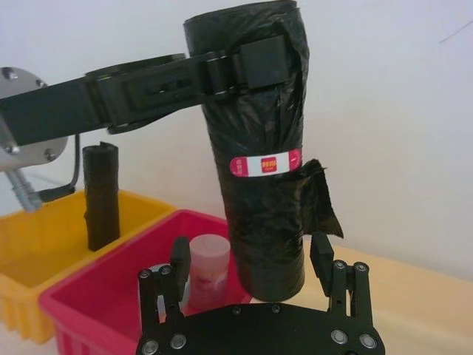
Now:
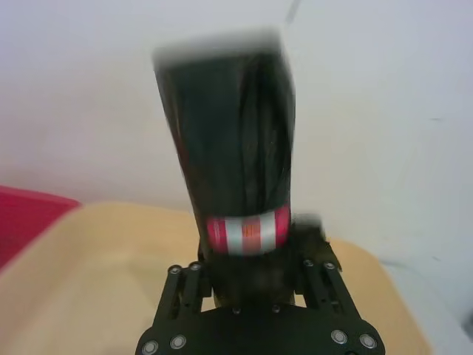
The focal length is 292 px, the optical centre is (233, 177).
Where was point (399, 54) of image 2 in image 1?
out of view
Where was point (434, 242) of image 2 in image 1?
out of view
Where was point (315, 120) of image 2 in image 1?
out of view
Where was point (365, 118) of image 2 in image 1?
out of view
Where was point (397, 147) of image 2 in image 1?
out of view
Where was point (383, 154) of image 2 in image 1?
out of view
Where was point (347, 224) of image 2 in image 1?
out of view
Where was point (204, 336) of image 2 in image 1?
on the gripper
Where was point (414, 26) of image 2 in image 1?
out of view
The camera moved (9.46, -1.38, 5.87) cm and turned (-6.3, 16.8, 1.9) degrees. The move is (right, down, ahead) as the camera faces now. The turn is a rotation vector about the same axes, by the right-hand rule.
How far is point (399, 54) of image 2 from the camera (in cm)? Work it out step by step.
Match in image 1: out of view, so can't triangulate
Depth by eye ~ 25.4 cm
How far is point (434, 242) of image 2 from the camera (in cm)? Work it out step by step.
Match in image 1: out of view, so can't triangulate
Depth by eye ~ 30.9 cm
